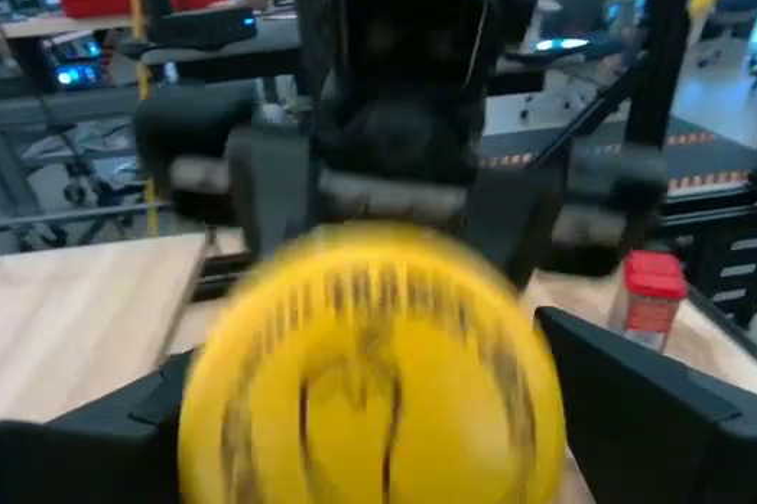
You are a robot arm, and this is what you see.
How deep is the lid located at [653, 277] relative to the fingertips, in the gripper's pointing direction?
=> 29.2 centimeters in the pointing direction.
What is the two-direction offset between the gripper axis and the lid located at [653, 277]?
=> Shift 24.5 centimeters to the right and 11.3 centimeters down.
